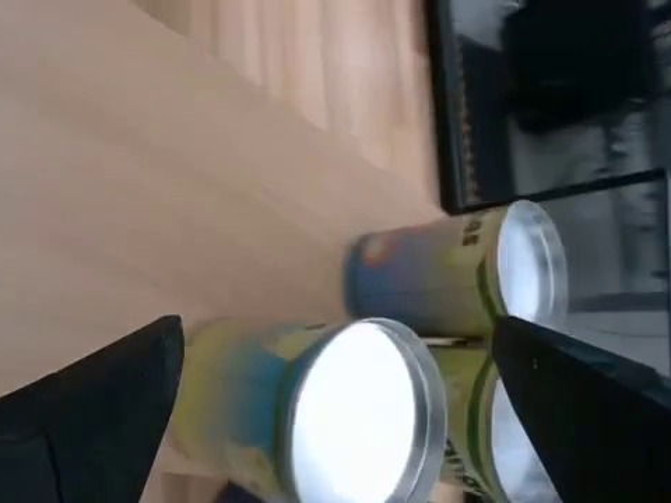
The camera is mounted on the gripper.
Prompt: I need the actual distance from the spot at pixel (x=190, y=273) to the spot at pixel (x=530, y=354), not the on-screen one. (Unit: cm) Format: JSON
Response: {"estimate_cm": 15.3}

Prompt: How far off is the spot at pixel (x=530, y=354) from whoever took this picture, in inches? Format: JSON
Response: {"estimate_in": 3.7}

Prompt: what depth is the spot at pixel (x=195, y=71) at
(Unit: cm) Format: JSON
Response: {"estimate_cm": 21.9}

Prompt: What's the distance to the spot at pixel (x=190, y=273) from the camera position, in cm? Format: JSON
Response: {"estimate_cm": 20.5}

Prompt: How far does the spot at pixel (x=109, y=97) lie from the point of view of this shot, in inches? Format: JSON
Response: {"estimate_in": 7.4}

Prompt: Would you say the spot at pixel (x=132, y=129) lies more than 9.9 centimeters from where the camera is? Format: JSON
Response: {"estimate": true}

